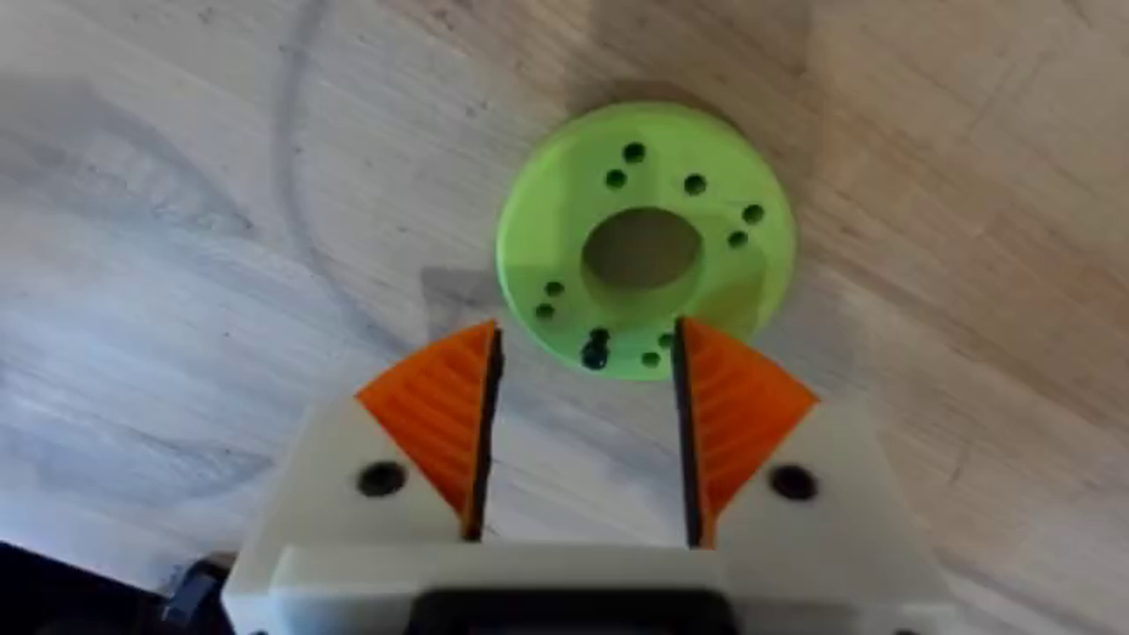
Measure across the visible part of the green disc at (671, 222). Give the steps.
Actual span ≈ 9.0 cm
Edge pixels: (509, 304), (772, 172)
Apparent span = √((772 - 509)² + (304 - 172)²) = 294 px
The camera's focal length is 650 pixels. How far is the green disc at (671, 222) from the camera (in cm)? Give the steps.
Distance from the camera = focal length × actual span / apparent span = 650 × 9.0 / 294 = 19.9 cm
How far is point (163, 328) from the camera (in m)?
0.235
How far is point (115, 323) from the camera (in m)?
0.235
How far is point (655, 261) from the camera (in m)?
0.207
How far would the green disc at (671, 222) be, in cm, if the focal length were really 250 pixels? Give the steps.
Distance from the camera = focal length × actual span / apparent span = 250 × 9.0 / 294 = 7.7 cm
